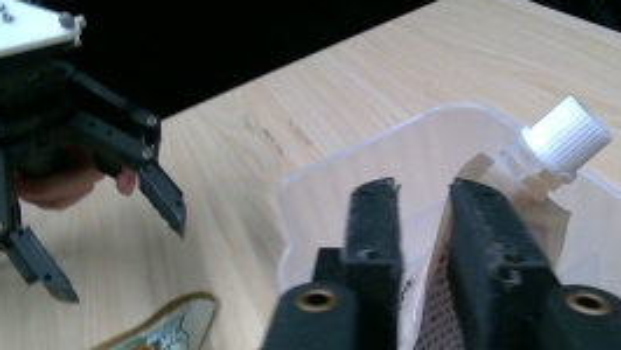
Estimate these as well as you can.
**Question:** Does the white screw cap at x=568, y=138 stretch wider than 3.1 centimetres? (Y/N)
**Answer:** N

